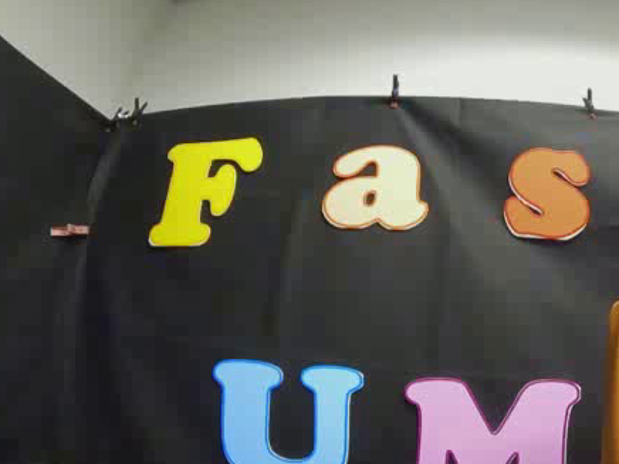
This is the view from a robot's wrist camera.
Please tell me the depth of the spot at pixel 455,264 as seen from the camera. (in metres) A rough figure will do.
0.98 metres

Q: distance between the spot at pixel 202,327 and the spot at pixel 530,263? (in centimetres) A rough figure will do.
78 centimetres

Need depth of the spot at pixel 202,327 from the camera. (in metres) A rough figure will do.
1.07 metres

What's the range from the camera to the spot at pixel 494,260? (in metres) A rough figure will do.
0.96 metres

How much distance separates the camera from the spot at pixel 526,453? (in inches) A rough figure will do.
30 inches

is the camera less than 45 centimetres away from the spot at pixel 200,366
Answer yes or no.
no

